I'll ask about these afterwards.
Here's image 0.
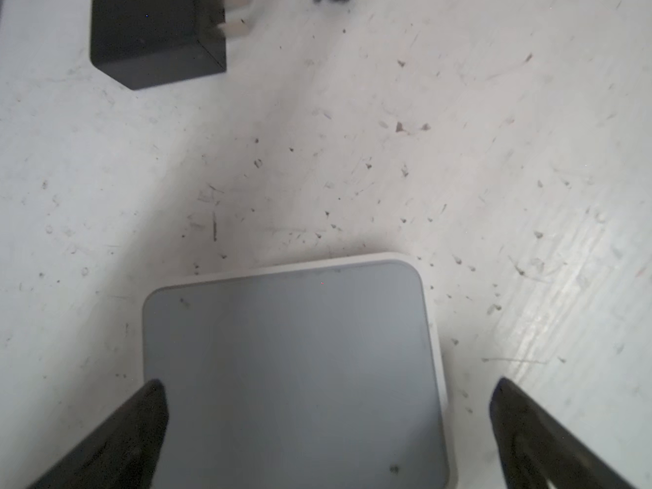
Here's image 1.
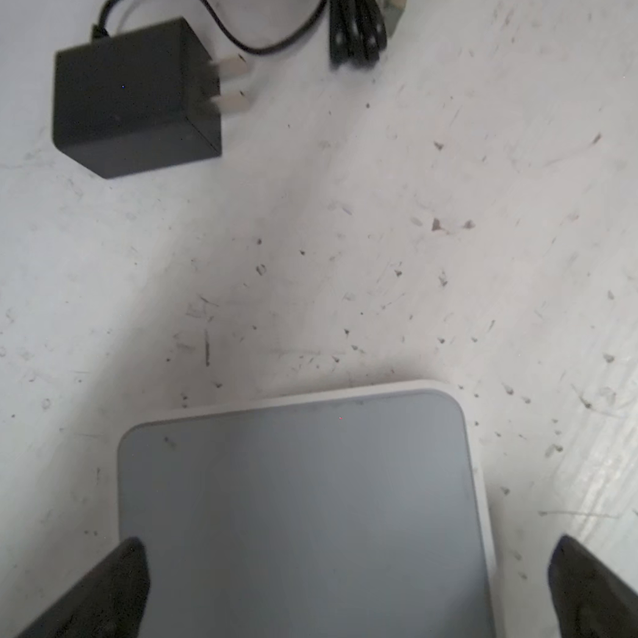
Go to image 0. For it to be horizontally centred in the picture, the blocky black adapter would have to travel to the right.
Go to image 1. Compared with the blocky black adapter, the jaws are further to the right in the image.
